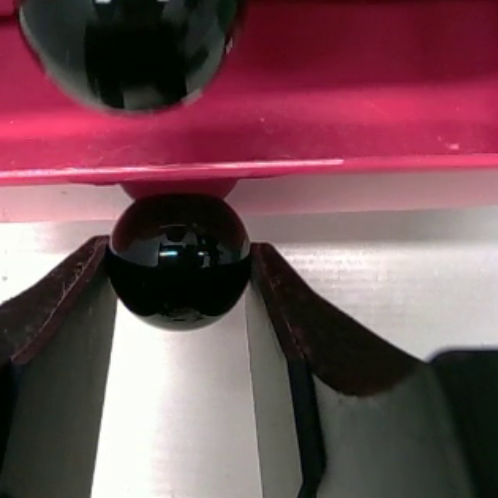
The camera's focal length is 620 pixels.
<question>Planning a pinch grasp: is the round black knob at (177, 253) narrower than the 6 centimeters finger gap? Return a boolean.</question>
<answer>True</answer>
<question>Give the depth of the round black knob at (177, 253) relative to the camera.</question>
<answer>12.3 centimeters.</answer>
